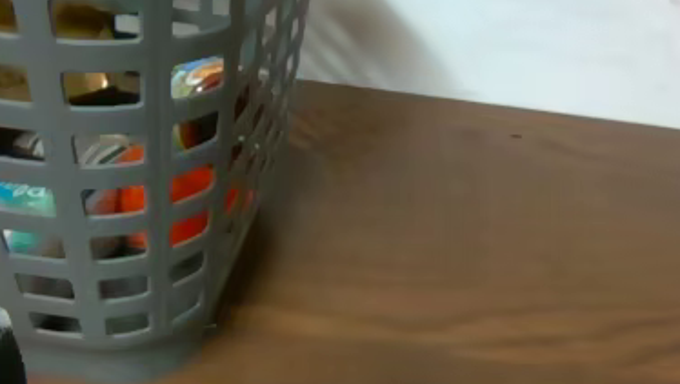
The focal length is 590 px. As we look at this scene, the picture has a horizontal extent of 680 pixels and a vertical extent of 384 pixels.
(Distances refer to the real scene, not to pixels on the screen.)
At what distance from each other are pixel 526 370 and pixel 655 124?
41.5 cm

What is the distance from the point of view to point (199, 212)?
9.27 inches

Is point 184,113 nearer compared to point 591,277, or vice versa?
point 184,113

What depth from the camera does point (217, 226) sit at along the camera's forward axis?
0.837 ft

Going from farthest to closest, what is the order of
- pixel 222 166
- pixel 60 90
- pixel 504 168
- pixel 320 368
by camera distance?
pixel 504 168 > pixel 320 368 > pixel 222 166 > pixel 60 90

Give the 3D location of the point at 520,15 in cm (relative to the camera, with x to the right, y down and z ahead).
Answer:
(18.1, -17.6, 57.1)

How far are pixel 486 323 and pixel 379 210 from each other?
0.124m

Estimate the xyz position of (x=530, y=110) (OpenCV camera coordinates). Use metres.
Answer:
(0.205, -0.088, 0.620)

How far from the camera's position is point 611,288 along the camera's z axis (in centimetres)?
38.9

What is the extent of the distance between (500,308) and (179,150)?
23.4cm

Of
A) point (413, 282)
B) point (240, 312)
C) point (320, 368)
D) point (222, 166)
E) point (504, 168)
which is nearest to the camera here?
point (222, 166)

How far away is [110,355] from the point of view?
0.289 meters

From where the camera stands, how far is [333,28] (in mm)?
601

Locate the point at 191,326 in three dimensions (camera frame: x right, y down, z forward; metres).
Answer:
(-0.071, 0.064, 0.290)

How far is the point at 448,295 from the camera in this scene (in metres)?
0.371

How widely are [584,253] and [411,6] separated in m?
0.299

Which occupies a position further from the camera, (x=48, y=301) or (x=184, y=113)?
(x=48, y=301)

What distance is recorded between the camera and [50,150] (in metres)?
0.195

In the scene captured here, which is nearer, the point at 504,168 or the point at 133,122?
the point at 133,122

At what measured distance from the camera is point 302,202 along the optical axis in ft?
1.452

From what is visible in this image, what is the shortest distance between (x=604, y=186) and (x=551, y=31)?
175 millimetres

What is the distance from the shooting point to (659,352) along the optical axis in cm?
34.4

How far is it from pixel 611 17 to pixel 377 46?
0.771 feet
